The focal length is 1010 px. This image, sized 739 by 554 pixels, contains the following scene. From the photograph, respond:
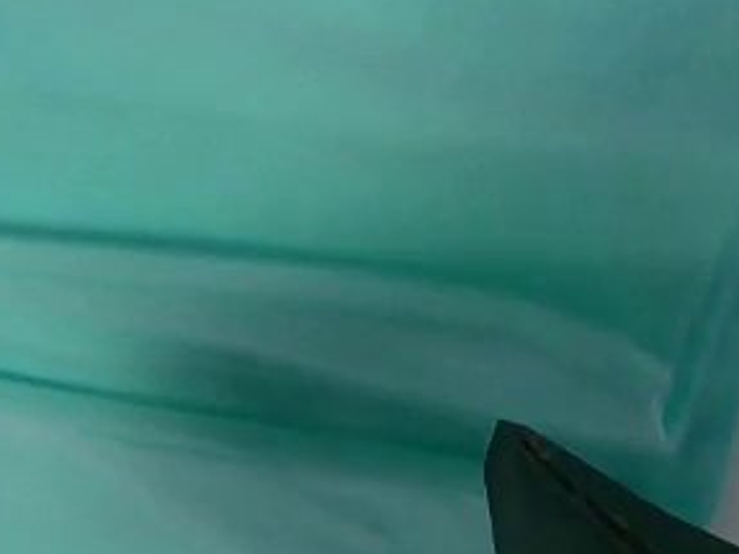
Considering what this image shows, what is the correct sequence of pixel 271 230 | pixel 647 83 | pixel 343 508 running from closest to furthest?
pixel 647 83
pixel 271 230
pixel 343 508

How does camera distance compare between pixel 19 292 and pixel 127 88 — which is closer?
pixel 127 88

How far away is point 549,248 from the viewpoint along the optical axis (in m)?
0.188

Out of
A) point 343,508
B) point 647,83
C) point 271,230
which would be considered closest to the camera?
point 647,83

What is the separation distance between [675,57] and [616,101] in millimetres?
11

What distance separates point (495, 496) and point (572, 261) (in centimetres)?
5.5

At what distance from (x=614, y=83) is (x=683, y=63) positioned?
11 millimetres

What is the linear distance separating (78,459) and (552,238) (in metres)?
0.118

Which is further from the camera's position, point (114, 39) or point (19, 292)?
point (19, 292)

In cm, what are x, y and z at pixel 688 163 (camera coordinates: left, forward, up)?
(-5.3, 17.8, 1.9)

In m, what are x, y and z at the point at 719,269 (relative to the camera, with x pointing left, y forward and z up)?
(-0.060, 0.183, 0.001)

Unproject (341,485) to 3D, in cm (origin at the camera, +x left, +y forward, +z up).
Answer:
(0.6, 21.5, -4.5)

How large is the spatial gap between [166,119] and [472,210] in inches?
2.38

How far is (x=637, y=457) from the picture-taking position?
199 millimetres

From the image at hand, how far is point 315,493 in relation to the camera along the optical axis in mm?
217

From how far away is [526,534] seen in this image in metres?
0.131

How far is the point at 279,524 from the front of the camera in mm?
222

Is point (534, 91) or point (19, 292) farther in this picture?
point (19, 292)

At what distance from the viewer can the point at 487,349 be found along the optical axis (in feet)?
0.647

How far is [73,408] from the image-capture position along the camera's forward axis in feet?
0.728

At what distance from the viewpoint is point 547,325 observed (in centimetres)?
19.3

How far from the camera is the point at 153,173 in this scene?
0.197m

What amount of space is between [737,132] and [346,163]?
0.066 m
